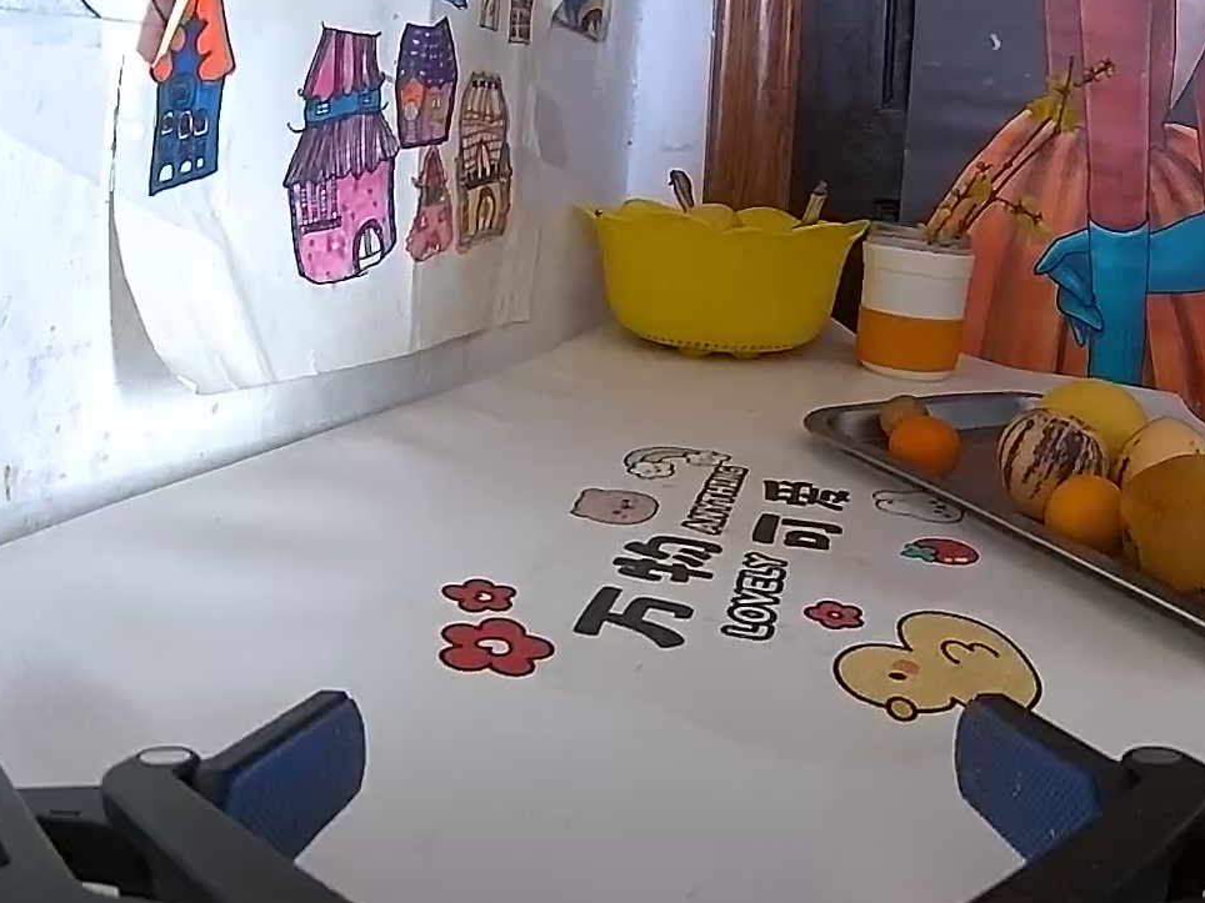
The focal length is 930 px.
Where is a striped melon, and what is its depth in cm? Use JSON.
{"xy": [1044, 447], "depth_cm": 34.7}
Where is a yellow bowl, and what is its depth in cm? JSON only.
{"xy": [704, 289], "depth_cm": 61.0}
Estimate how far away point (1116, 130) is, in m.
0.866
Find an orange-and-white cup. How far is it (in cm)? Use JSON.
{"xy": [913, 284], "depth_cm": 61.7}
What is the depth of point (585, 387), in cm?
53.4
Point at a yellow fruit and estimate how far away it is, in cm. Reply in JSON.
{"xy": [1190, 515], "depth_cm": 27.6}
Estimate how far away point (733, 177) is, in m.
0.766
